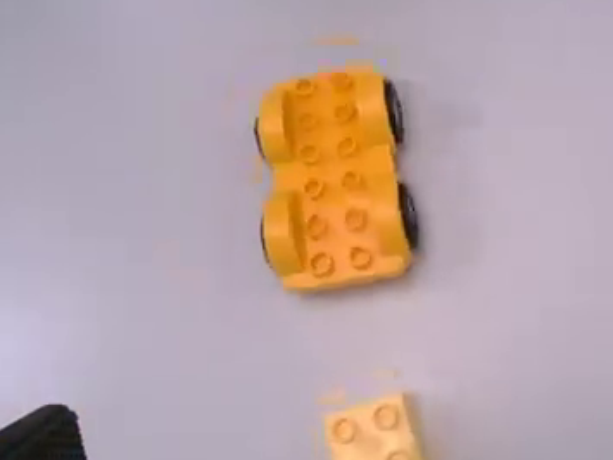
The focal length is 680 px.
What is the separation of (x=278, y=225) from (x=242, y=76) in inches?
3.91

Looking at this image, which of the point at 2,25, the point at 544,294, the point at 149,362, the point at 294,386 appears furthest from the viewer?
the point at 2,25

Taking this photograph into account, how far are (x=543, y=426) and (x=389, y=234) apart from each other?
0.092 m

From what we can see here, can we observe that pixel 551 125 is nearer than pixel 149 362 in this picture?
Yes

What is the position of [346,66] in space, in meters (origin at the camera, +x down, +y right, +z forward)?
(-0.077, 0.019, 0.317)

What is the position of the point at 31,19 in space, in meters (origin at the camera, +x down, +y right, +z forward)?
(-0.114, -0.147, 0.383)

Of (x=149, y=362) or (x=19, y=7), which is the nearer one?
(x=149, y=362)

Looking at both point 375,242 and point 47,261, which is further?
point 47,261

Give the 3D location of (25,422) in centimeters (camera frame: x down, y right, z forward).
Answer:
(2.4, -3.5, 9.2)

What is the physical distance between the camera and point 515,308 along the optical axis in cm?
26.3

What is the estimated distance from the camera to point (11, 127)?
0.366 m

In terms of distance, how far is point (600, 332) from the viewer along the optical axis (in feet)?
0.821

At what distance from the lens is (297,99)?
0.291 metres

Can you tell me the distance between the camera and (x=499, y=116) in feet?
0.939

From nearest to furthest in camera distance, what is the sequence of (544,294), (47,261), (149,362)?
(544,294) → (149,362) → (47,261)

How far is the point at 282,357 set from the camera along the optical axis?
0.288 meters

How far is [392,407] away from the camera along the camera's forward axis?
0.247 metres

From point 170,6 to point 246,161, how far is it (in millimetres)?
103

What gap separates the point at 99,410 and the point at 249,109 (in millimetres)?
148

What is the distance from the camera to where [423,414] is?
0.263m

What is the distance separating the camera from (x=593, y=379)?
0.809ft

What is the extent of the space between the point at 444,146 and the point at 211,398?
0.475 ft

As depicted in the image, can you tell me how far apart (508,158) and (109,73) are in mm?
206
